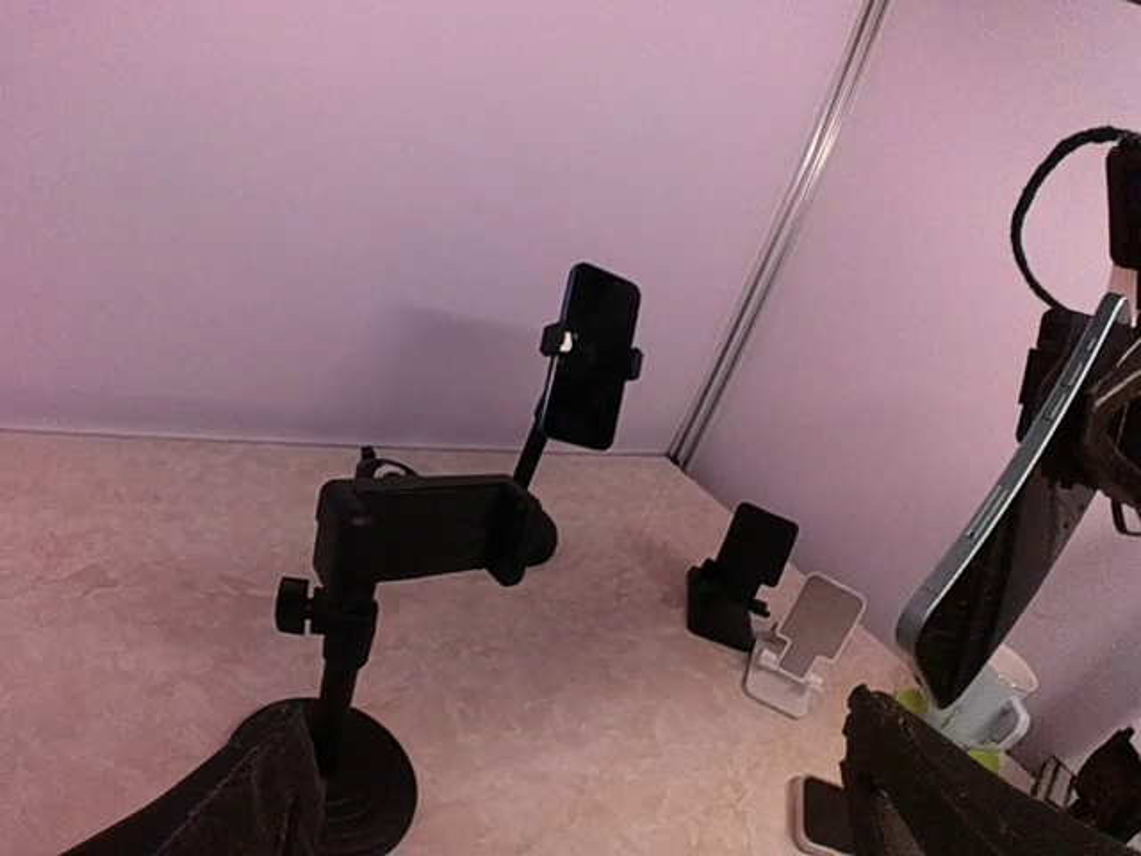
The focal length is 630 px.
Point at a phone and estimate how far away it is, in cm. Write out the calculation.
Position in the image: (589, 375)
Opposite edges: (573, 442), (610, 273)
Span in pixels = √((610 - 573)² + (442 - 273)²) = 173 px
Actual span ≈ 14.4 cm
Depth = focal length × actual span / span in pixels = 630 × 14.4 / 173 = 52.4 cm
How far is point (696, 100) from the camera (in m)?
0.703
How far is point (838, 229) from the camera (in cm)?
84.2
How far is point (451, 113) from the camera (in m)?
0.557
